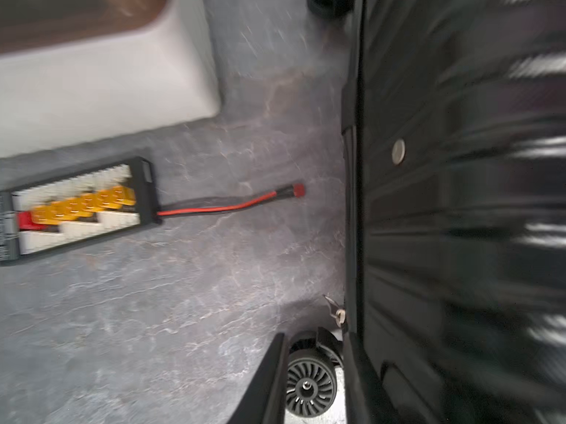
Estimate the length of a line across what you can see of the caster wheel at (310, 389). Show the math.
True span ≈ 5.4 cm
Opposite edges: (309, 417), (314, 349)
Span in the image = √((314 − 309)² + (417 − 349)²) = 68 px
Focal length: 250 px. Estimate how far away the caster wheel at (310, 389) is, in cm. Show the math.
Depth = focal length × true span ÷ span in the image = 250 × 5.4 ÷ 68 = 19.9 cm
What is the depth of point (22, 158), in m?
0.25
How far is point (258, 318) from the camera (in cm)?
25.1
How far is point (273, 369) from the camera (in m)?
0.08
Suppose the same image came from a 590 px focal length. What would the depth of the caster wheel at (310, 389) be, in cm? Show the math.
Depth = focal length × true span ÷ span in the image = 590 × 5.4 ÷ 68 = 46.9 cm
